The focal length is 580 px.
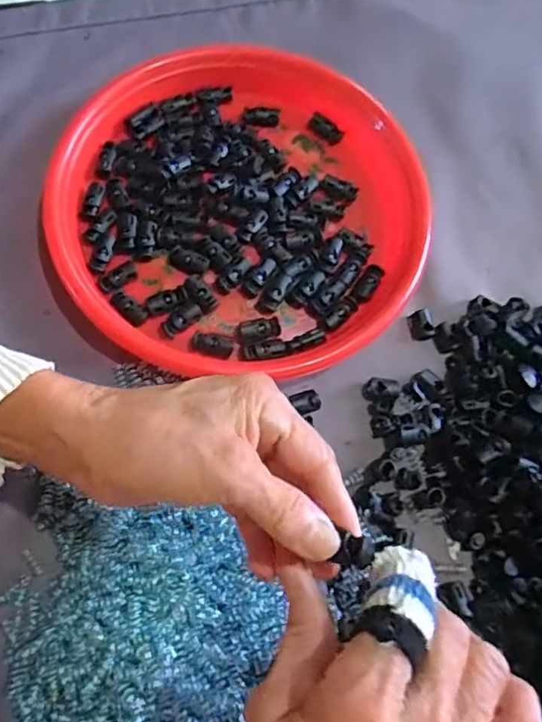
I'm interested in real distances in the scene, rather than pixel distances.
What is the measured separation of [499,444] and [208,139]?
285 mm

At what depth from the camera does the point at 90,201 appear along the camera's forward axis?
0.397 meters

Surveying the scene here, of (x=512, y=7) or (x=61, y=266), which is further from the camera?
(x=512, y=7)

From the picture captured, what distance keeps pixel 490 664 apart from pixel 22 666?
23.6cm

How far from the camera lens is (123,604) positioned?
1.005 ft

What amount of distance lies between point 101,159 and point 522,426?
0.332m

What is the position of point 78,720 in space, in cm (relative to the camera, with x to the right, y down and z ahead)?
(-10.3, 19.1, 29.9)

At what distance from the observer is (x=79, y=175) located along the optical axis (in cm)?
39.2

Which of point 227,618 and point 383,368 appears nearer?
point 227,618

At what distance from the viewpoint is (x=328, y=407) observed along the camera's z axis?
38.8 cm

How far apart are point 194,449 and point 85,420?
0.044 m

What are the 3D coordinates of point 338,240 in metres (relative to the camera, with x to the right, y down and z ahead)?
(0.045, -0.084, 0.413)

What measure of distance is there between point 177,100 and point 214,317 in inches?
7.03

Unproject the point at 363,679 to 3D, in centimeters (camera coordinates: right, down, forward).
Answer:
(2.8, 9.9, 18.7)

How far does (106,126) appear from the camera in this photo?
0.411 meters

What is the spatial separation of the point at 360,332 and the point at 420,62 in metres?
0.261

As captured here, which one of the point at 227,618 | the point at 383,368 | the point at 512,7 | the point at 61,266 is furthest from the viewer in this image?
the point at 512,7

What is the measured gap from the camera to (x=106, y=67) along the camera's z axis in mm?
447

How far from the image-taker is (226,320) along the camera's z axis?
1.280 feet

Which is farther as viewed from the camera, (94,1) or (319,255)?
(94,1)

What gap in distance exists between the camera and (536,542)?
0.355 metres

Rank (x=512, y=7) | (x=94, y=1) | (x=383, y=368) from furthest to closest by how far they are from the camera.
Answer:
(x=512, y=7) → (x=94, y=1) → (x=383, y=368)

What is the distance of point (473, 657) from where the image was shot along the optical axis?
0.217m
